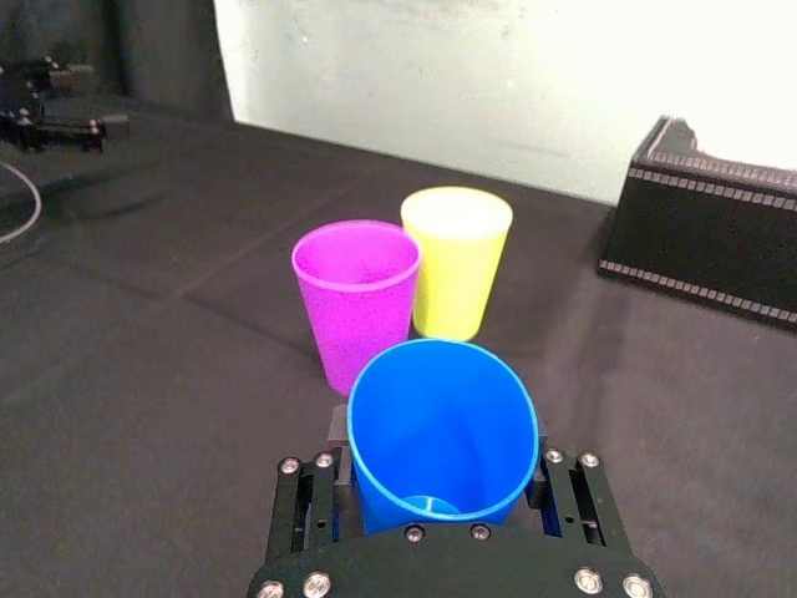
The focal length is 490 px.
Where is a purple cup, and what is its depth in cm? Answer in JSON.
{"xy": [355, 267], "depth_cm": 27.9}
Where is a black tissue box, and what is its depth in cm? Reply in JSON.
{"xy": [704, 229], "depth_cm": 32.4}
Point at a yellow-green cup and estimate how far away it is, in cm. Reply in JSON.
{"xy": [457, 224], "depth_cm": 28.5}
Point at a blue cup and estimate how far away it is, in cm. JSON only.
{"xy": [443, 435], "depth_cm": 20.0}
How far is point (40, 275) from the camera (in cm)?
36.6
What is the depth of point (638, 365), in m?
0.302
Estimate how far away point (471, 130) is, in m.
0.803
